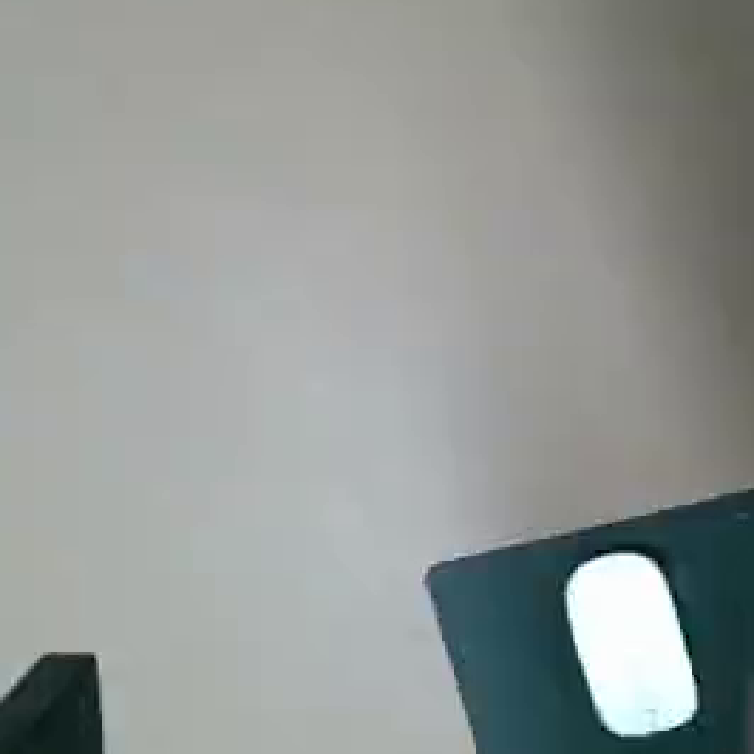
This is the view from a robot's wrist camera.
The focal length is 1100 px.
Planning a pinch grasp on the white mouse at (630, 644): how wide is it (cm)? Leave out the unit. 6.0
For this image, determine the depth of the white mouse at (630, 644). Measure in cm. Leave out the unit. 62.9
